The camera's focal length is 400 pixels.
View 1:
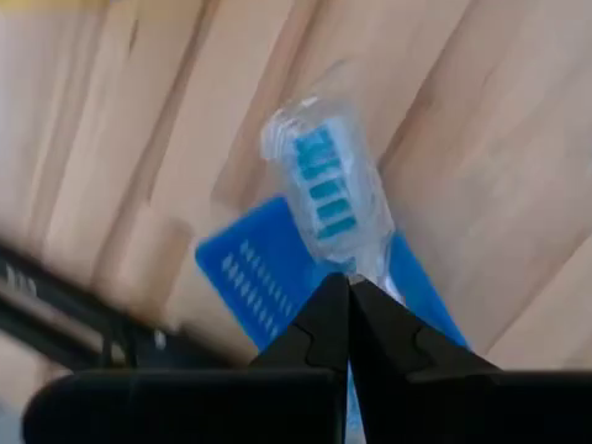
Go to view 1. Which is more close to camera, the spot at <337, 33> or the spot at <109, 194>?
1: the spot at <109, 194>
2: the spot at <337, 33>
2

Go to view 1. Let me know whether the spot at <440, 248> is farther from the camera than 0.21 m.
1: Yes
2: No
1

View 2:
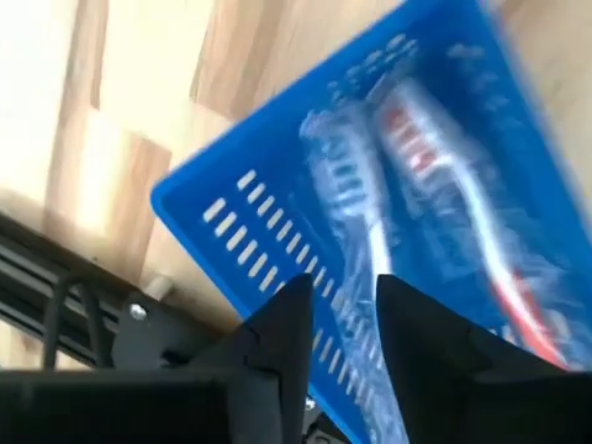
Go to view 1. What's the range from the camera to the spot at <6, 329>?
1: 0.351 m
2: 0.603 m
1

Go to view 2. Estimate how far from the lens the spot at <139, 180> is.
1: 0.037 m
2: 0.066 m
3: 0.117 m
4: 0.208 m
4

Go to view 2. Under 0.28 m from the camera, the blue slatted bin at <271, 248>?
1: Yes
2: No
1

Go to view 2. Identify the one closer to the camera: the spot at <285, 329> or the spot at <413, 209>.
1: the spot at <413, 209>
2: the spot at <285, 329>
2

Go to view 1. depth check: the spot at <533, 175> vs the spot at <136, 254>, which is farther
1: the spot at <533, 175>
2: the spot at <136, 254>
2

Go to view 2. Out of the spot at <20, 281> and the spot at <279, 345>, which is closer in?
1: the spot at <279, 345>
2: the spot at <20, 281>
1

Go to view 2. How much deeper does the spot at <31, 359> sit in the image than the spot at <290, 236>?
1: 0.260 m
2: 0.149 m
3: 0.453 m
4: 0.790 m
2

